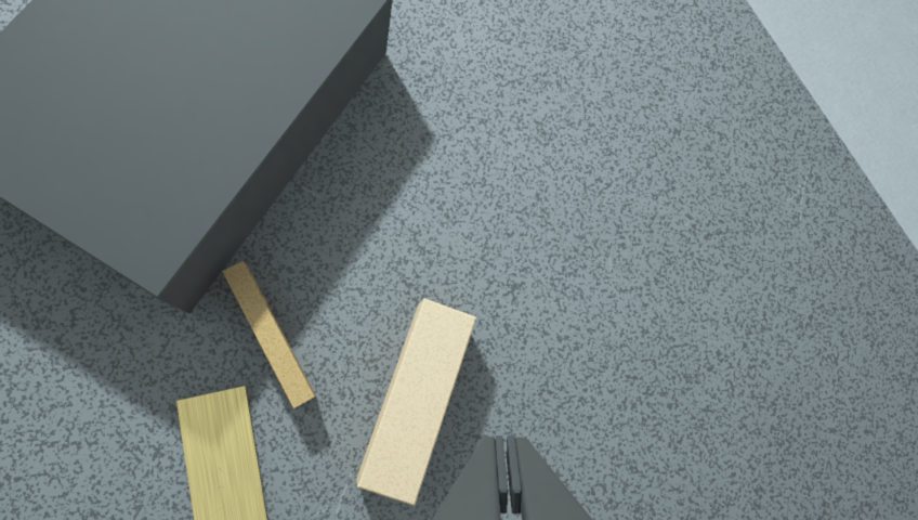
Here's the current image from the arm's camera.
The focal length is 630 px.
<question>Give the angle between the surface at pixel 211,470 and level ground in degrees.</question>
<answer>About 0°.</answer>
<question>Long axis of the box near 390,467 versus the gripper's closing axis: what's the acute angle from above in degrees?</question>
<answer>About 72°.</answer>
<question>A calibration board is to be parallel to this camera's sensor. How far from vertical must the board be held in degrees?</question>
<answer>About 75°.</answer>
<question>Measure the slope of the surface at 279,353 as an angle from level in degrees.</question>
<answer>About 0°.</answer>
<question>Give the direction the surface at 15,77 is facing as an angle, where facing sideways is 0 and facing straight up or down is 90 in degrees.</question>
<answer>About 90°.</answer>
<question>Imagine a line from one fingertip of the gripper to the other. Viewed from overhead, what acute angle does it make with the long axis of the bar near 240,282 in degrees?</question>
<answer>About 59°.</answer>
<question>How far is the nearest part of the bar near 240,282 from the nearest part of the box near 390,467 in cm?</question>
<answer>About 4 cm.</answer>
